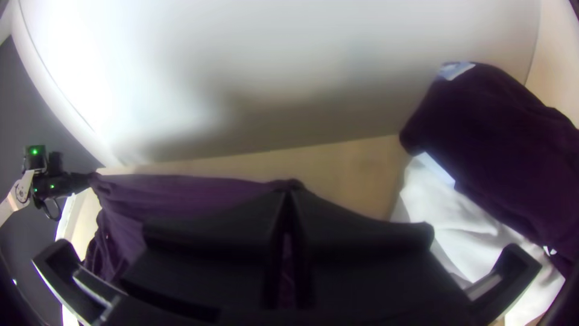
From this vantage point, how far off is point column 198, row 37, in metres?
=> About 0.361 m.
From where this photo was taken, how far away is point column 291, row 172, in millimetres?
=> About 265 mm.
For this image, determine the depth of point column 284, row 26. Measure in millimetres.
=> About 337 mm.
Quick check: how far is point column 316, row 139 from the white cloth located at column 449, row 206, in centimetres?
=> About 44.8 cm.
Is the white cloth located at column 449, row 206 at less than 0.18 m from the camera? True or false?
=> True.
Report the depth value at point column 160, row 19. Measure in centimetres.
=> About 32.3 cm.
